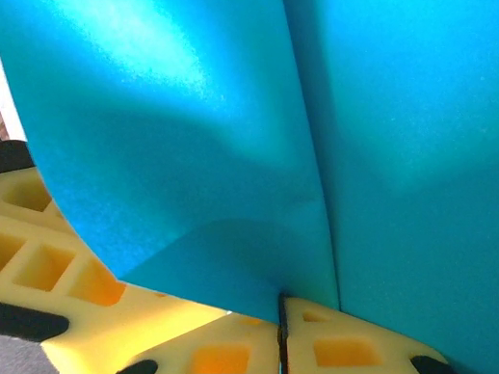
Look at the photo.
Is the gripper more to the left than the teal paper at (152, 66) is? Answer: No.
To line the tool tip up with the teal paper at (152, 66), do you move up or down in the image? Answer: Shift up.
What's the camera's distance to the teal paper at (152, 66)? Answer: Estimated at 0.060 meters.
